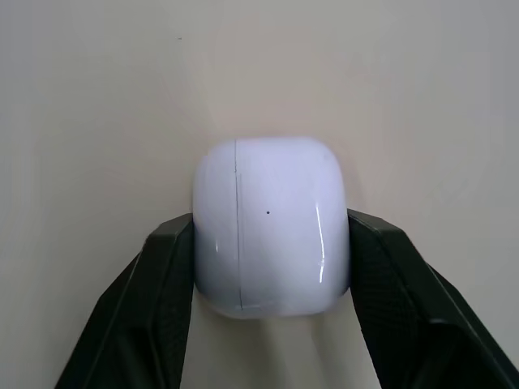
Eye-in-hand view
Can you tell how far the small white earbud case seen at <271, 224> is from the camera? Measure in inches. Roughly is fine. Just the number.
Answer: 3
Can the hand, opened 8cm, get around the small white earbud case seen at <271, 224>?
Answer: yep
